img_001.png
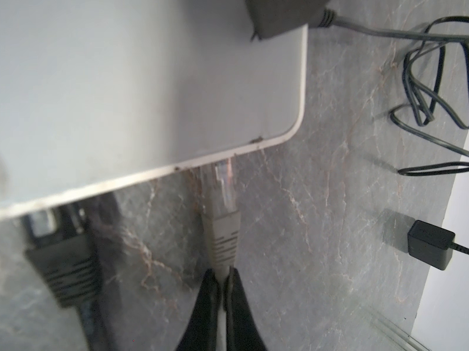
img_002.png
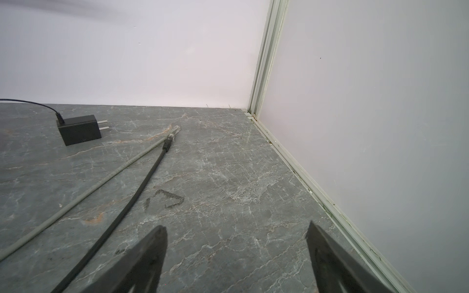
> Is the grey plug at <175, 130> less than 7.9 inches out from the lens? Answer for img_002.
no
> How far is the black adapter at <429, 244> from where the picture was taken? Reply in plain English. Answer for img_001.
The camera sees the black adapter at <429, 244> at a depth of 10.0 inches.
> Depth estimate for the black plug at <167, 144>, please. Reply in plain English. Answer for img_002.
From the lens, the black plug at <167, 144> is about 12.0 inches away.
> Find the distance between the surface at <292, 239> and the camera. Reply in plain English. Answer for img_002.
The photo places the surface at <292, 239> at a depth of 8.5 inches.
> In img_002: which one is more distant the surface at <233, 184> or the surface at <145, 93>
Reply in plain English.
Of the two, the surface at <233, 184> and the surface at <145, 93>, the farther is the surface at <145, 93>.
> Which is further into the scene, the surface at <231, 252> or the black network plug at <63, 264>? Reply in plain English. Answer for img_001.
Given the surface at <231, 252> and the black network plug at <63, 264>, the farther one from the lens is the surface at <231, 252>.
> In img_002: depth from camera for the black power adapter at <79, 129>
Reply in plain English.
Measured from the camera, the black power adapter at <79, 129> is 10.8 inches away.
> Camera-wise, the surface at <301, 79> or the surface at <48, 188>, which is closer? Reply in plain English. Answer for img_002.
Of the surface at <301, 79> and the surface at <48, 188>, the one in front from the camera's view is the surface at <48, 188>.
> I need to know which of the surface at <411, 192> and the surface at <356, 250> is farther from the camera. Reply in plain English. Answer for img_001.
Depth comparison of the surface at <411, 192> and the surface at <356, 250>: the farther is the surface at <411, 192>.
